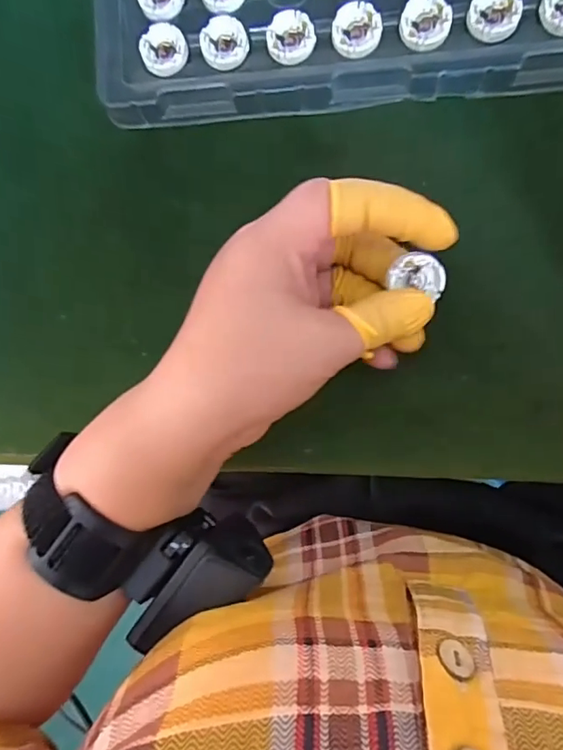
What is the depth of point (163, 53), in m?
0.255
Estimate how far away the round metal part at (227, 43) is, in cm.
25.3
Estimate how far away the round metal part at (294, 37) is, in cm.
24.9
